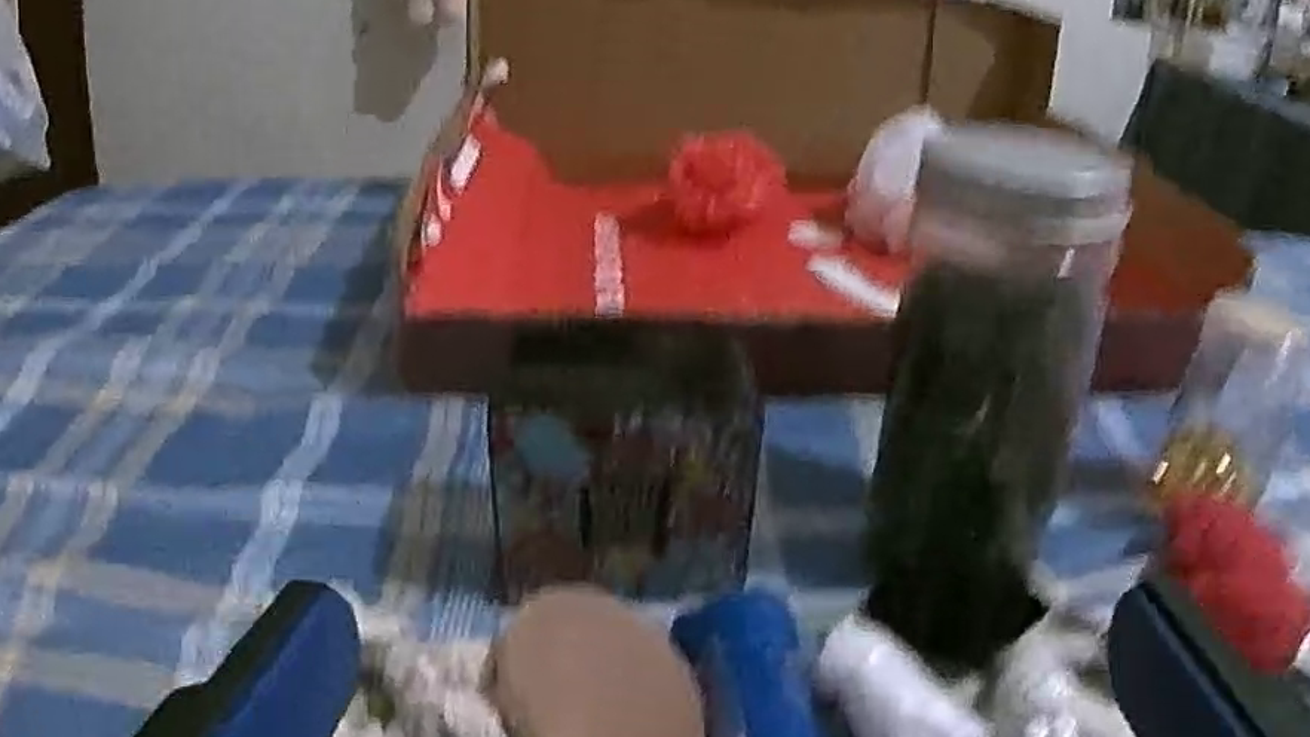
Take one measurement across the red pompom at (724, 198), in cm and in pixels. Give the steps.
True size ≈ 5.7 cm
Opposite edges: (724, 132), (724, 236)
Size in the image = 236 - 132 = 104 px
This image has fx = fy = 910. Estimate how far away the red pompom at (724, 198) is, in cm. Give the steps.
Distance = focal length · true size / size in the image = 910 · 5.7 / 104 = 49.9 cm
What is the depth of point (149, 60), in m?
1.276
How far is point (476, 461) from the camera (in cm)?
29.4
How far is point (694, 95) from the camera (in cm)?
55.5
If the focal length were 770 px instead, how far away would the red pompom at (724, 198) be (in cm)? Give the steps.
Distance = focal length · true size / size in the image = 770 · 5.7 / 104 = 42.2 cm
